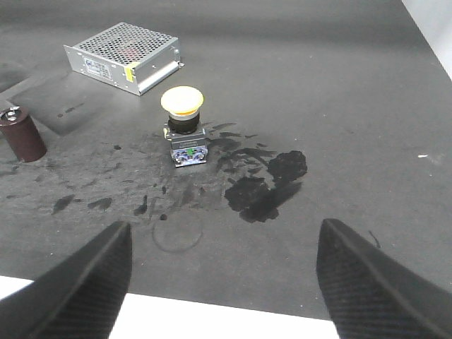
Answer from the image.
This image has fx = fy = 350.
Q1. Judging by the image, how wide do you think the yellow cap located at (x=182, y=100) is? (in inches) Format: JSON
A1. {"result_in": 1.5}

Q2. Camera-to-yellow cap located at (x=182, y=100) range? (in inches) Format: JSON
A2. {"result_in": 12.6}

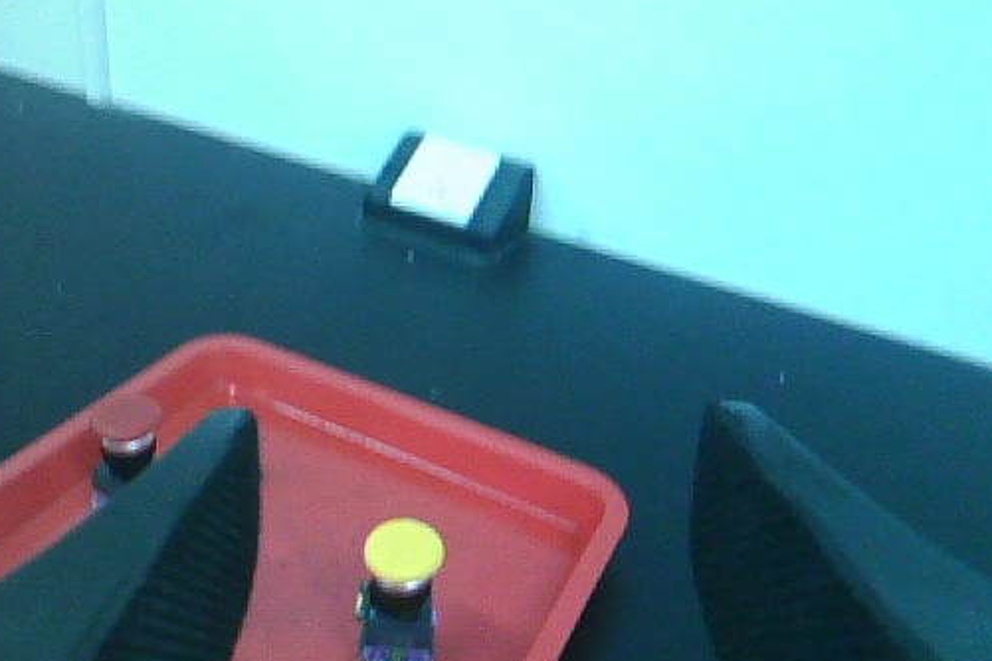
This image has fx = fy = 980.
Q3. Camera-to-yellow cap located at (x=402, y=549) range? (in inches) Format: JSON
A3. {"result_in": 18.7}

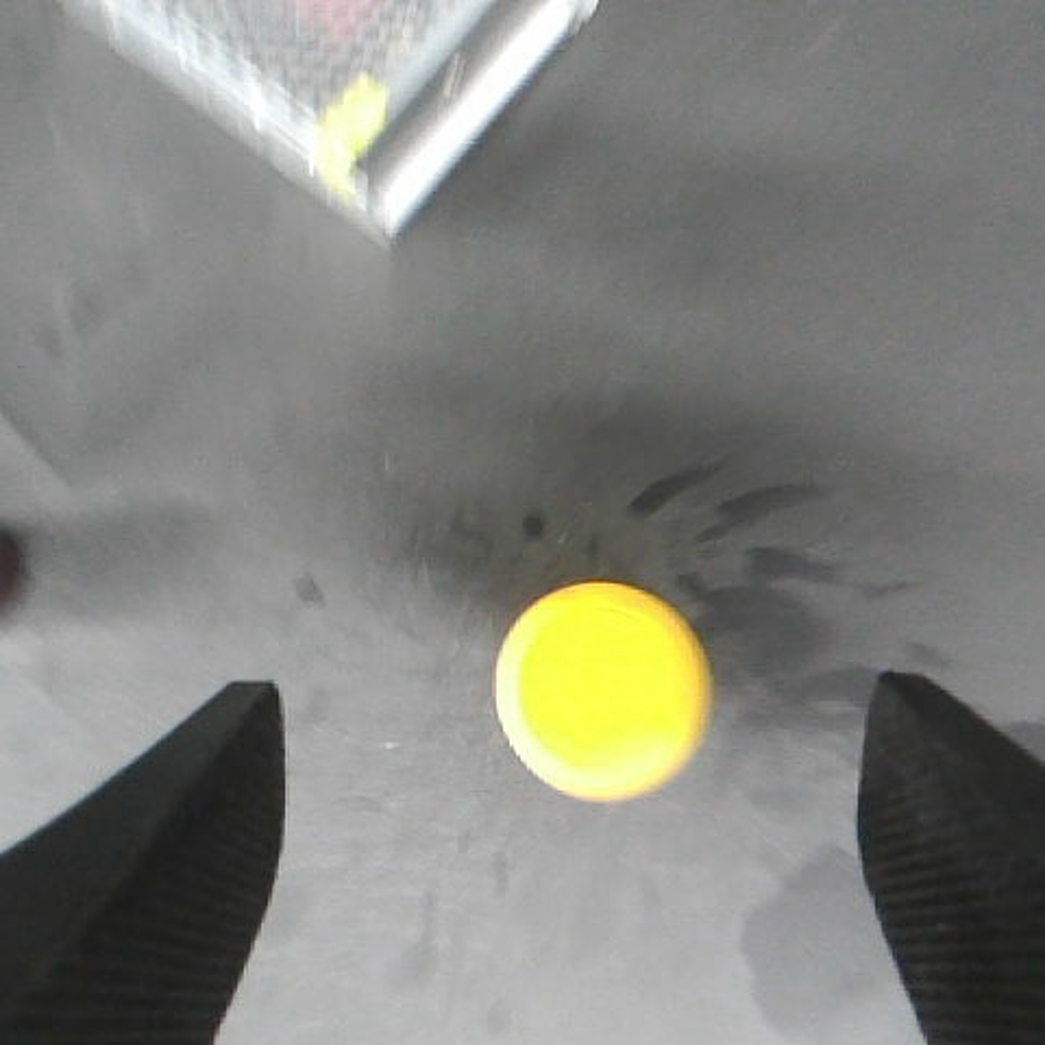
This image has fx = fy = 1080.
Q4. Camera-to-yellow cap located at (x=601, y=665) range? (in inches) Format: JSON
A4. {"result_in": 7.7}

